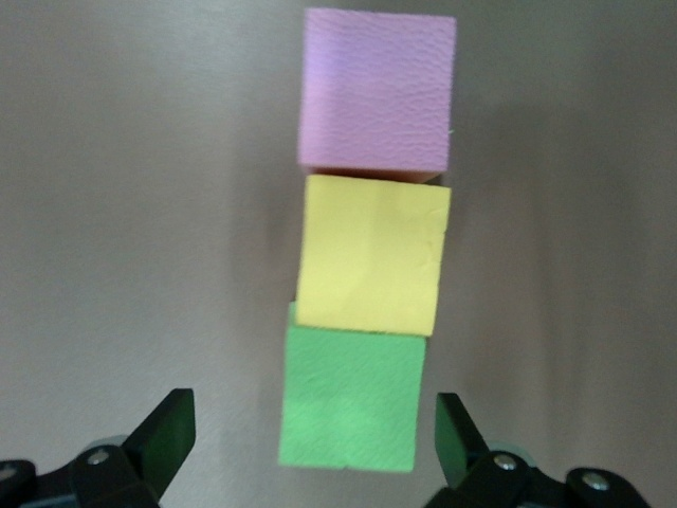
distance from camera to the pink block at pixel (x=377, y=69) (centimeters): 16
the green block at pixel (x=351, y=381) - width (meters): 0.06
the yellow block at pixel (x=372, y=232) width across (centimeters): 6
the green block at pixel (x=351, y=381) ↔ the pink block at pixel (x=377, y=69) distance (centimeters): 13
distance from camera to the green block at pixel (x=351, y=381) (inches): 7
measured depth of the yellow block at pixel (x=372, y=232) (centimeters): 17
